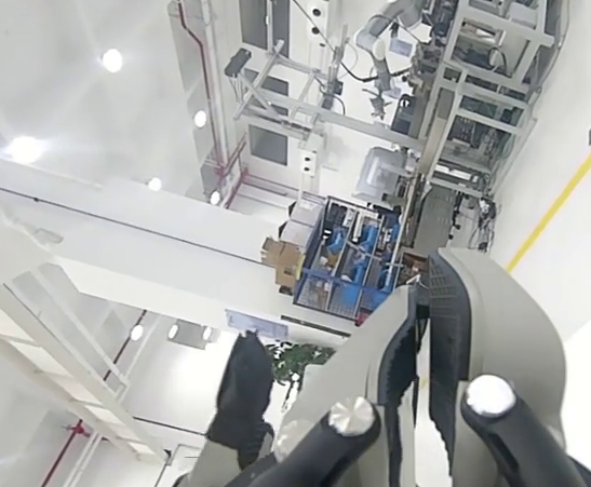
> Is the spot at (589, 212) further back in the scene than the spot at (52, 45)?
Nope
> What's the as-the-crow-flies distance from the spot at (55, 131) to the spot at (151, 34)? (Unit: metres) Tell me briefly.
Estimated: 2.53 metres.
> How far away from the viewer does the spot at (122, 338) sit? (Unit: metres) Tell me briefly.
Depth: 9.84 metres.
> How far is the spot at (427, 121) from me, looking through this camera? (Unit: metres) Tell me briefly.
4.24 metres from the camera.
